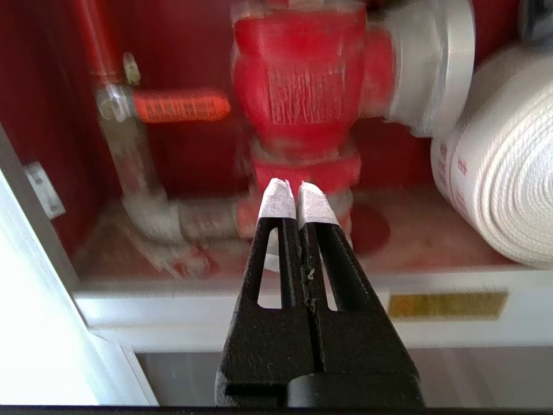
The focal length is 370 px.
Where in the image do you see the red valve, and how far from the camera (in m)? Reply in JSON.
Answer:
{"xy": [304, 75], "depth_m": 0.247}

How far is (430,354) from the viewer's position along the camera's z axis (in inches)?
13.56

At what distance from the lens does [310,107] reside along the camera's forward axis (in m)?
0.26

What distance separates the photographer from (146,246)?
362 millimetres

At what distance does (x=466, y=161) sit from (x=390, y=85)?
0.10 m

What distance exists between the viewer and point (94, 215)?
1.194ft

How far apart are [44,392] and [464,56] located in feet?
3.31

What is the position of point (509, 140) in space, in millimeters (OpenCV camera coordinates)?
(170, -49, 277)

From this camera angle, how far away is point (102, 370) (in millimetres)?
377

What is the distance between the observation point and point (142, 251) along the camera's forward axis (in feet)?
1.17

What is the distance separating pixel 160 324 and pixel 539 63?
37.1cm

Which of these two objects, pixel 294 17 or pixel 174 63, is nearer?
pixel 294 17

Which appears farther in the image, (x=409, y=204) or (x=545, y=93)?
(x=409, y=204)

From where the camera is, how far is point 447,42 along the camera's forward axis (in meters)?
0.24

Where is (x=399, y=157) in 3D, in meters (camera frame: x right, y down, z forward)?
(0.133, -0.055, 0.410)

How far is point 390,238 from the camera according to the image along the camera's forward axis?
364 millimetres

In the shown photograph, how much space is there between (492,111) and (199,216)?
26.2cm
